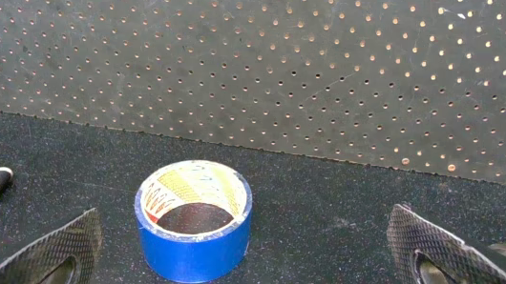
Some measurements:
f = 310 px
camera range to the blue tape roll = 0.219 m
